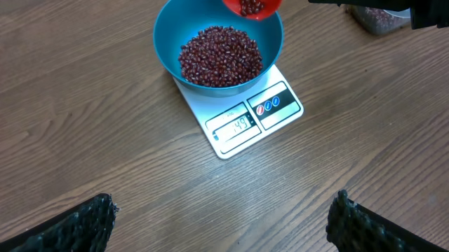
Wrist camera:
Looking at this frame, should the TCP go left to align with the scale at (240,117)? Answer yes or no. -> no
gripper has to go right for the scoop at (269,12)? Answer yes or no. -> yes
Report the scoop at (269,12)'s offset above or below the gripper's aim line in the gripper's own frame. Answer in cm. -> For the arm to point straight at the scoop at (269,12), its up/down shift in the gripper's frame is 7.5 centimeters up.
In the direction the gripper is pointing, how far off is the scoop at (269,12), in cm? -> 19.6 centimeters.
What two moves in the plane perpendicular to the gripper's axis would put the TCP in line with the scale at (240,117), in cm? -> Shift 2.3 centimeters to the right and 6.8 centimeters down.
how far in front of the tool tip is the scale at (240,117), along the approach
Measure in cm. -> Around 24.5 centimeters to go.
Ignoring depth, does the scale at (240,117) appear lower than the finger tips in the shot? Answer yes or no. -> No.
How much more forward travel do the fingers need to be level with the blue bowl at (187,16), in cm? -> It's 30.9 centimeters.
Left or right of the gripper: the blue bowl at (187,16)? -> Left!
